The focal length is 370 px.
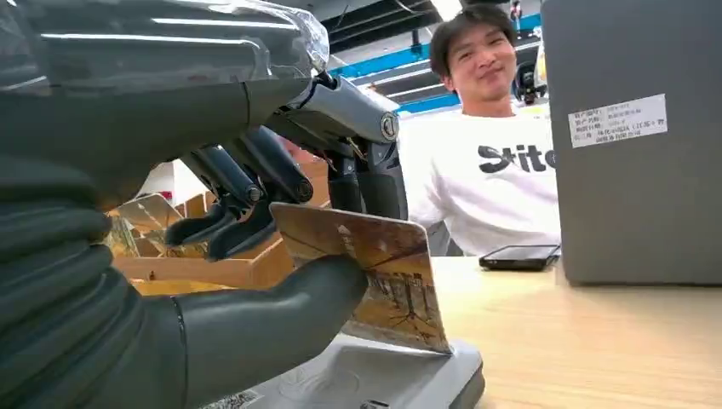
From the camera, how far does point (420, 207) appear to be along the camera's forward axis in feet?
2.720

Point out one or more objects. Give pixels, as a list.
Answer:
- card (375,285)

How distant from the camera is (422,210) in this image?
82.8 cm

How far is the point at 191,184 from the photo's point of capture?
59.1 centimetres

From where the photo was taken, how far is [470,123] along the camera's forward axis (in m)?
0.863

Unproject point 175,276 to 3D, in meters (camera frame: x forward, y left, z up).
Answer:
(0.235, 0.124, -0.045)

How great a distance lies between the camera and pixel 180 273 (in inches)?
9.15

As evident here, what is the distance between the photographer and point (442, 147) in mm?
835

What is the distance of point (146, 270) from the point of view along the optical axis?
0.819ft

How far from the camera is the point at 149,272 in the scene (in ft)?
0.812

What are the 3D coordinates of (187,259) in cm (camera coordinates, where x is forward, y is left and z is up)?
(22.8, 11.3, -3.3)
